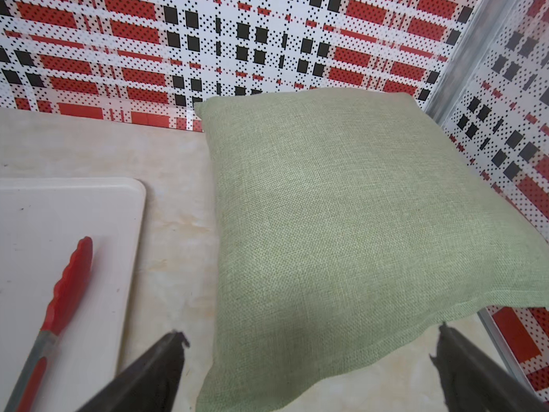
The estimated depth of point column 4, row 209 from the camera is 36.1 centimeters.
The distance between the lens and point column 216, row 160 is 33.4 centimeters.
The camera is separated from point column 401, row 44 by 45.0 centimeters.
By my estimate, point column 44, row 50 is 46.6 centimeters from the camera.
The estimated depth of point column 170, row 33 from the camera is 45.0 centimeters.
The estimated depth of point column 126, row 295 from the camera is 30.1 centimeters.
Looking through the camera, point column 113, row 373 is about 25.7 centimeters away.
